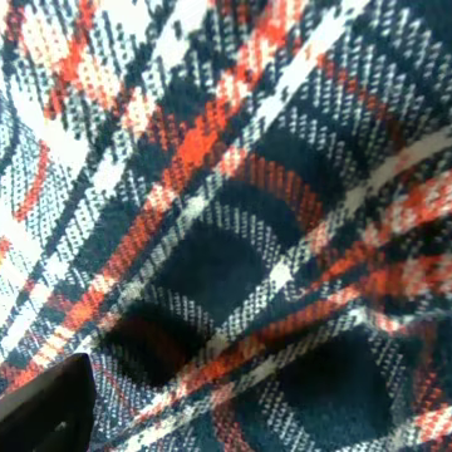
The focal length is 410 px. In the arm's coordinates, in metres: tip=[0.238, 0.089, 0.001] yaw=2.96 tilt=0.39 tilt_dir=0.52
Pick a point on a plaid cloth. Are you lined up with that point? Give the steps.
Plaid cloth: pixel (305, 202)
Going straight down, the gripper lands at: (260, 374)
Gap right in the picture: about 0.006 m
Gap up in the picture: about 0.049 m
Picture right, in the arm's axes = (cos(yaw), sin(yaw)) = (cos(2.96), sin(2.96)) = (-0.984, 0.181)
Picture up, in the arm's axes = (-sin(yaw), cos(yaw)) = (-0.181, -0.984)
Move = gap right * picture right + gap up * picture up = 0.006 * (-0.984, 0.181) + 0.049 * (-0.181, -0.984) = (-0.015, -0.047) m
Goal = tip + move = (0.238, 0.089) + (-0.015, -0.047) = (0.223, 0.042) m
Distance to move = sqrt((-0.015)^2 + (-0.047)^2) = 0.049 m
Lined up (within 0.02 m)? 0.049 >= 0.02, so no
